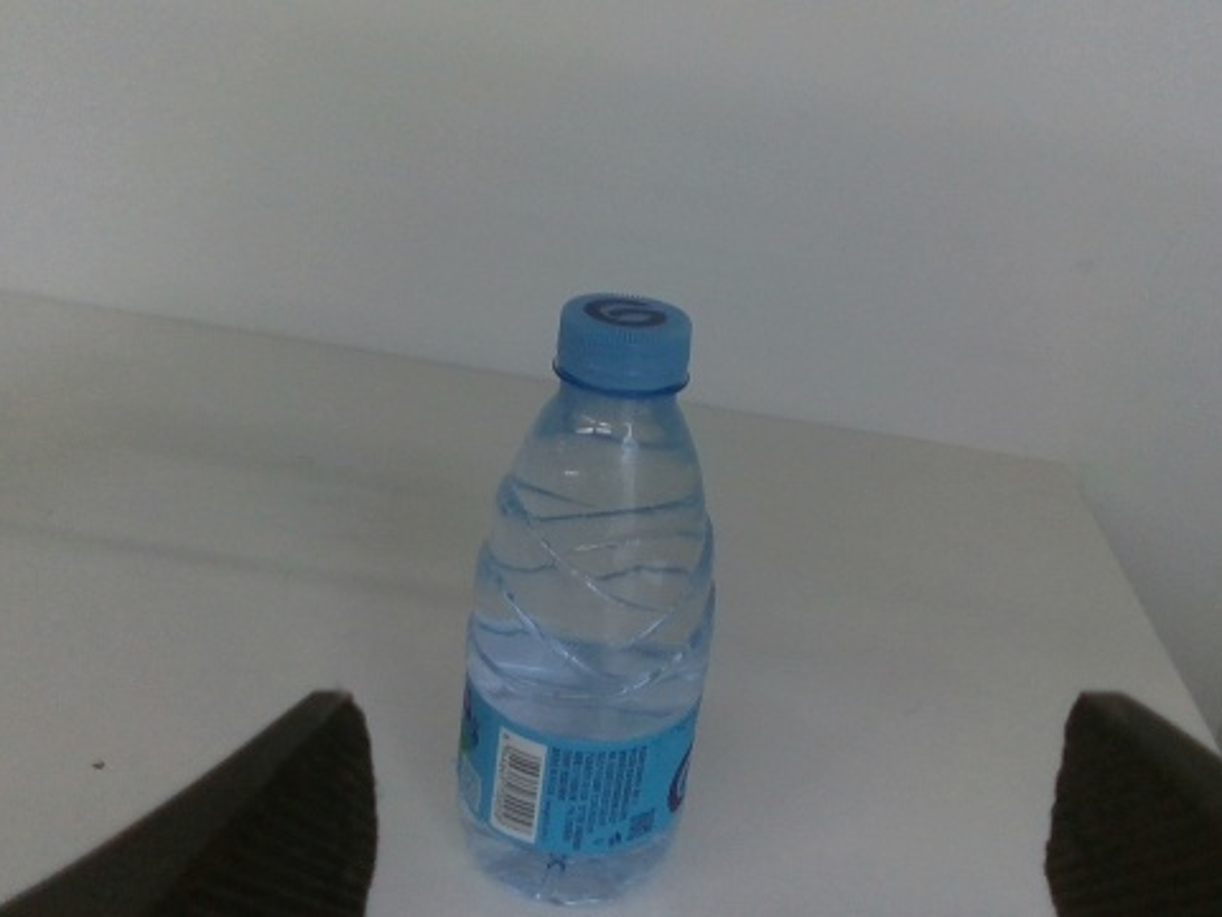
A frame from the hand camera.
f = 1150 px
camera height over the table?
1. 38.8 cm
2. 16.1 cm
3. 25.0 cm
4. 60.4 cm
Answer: 3
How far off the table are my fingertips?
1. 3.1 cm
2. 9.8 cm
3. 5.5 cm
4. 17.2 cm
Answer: 4
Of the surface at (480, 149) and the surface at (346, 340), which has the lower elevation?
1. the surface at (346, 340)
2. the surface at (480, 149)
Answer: 1
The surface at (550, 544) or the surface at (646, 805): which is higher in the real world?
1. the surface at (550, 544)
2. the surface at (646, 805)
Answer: 1
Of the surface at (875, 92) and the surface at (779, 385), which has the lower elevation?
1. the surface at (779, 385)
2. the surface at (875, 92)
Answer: 1
